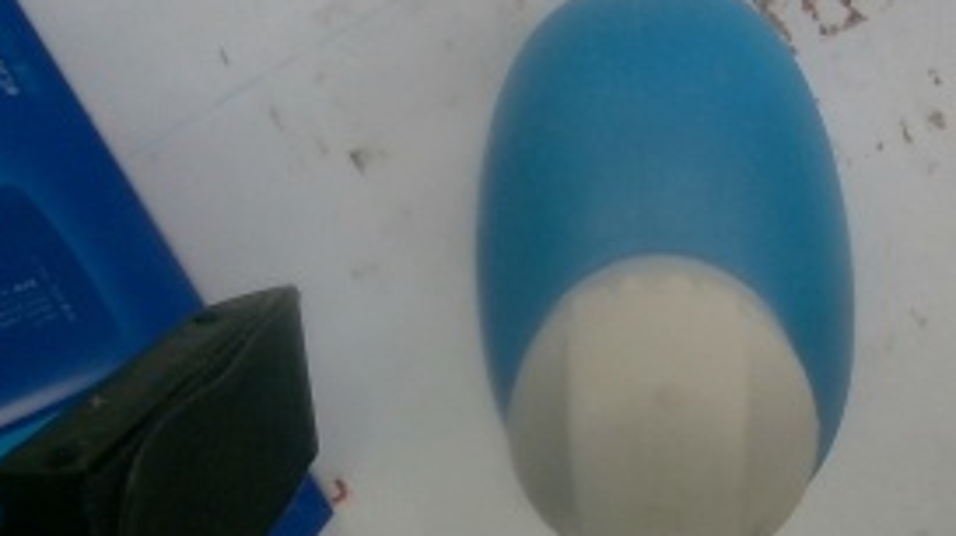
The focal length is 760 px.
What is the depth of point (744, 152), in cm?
9.6
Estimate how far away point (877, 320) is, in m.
0.27
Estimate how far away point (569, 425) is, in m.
0.07
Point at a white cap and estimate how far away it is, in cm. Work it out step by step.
Location: (663, 404)
Opposite edges: (545, 516), (796, 362)
Span in pixels = sqrt((796 - 545)^2 + (516 - 362)^2) = 294 px
Real span ≈ 3.0 cm
Depth = focal length * real span / span in pixels = 760 * 3.0 / 294 = 7.8 cm
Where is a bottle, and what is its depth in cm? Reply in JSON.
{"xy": [663, 246], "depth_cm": 8.9}
